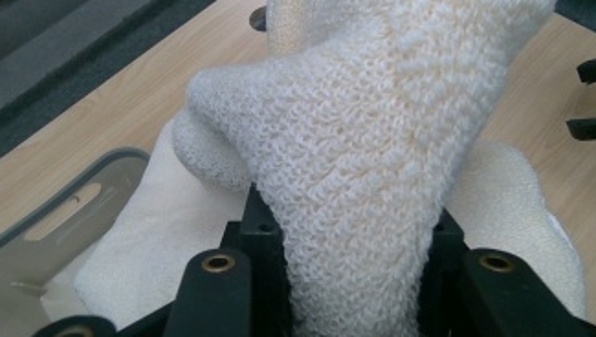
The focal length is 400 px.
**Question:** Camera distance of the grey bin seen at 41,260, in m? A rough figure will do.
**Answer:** ~0.39 metres

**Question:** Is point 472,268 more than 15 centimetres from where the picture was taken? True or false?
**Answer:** false

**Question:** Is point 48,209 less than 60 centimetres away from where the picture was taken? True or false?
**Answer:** true

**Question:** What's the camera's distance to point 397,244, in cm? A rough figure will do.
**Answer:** ~8 centimetres

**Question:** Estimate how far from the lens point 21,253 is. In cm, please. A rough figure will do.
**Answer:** ~37 centimetres

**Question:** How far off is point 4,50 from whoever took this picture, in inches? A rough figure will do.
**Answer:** ~56 inches

